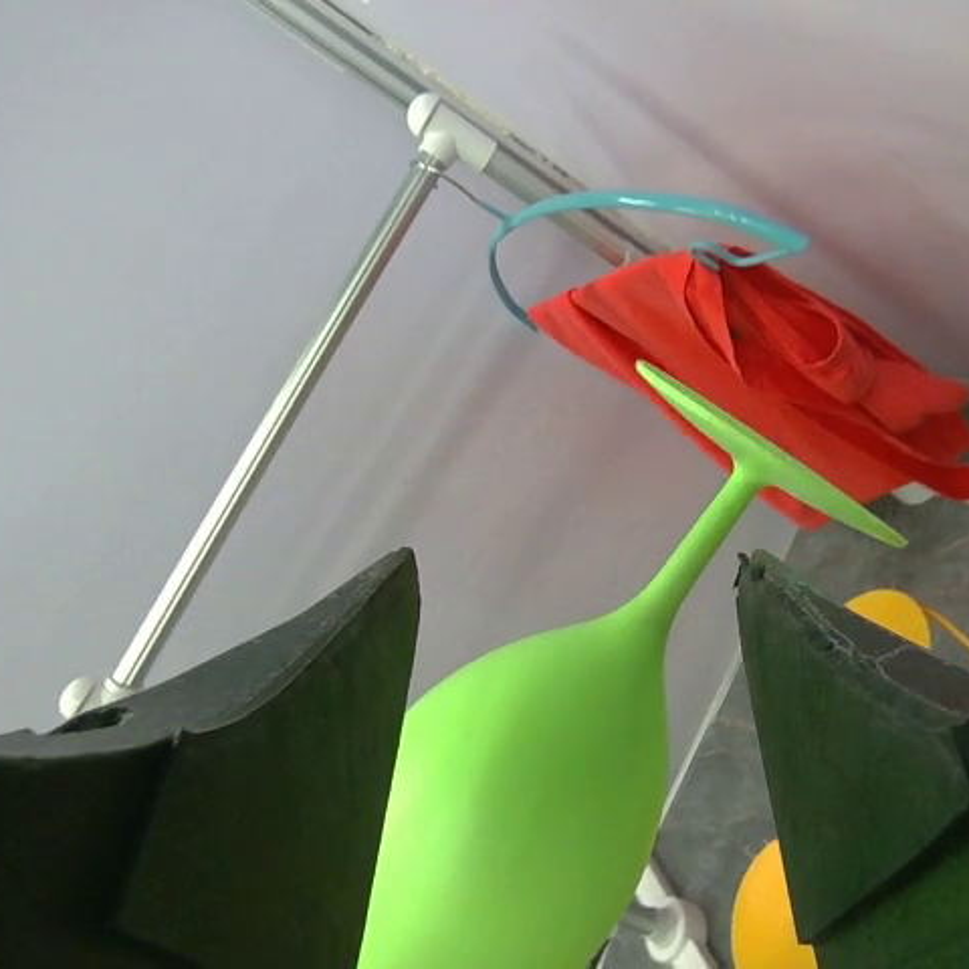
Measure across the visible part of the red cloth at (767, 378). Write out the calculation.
Actual size ~ 32.4 cm
Edge pixels: (604, 275), (958, 498)
Size in the image = sqrt((958 - 604)**2 + (498 - 275)**2) = 418 px
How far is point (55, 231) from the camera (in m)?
0.651
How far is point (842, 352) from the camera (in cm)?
50.4
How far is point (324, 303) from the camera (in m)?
0.740
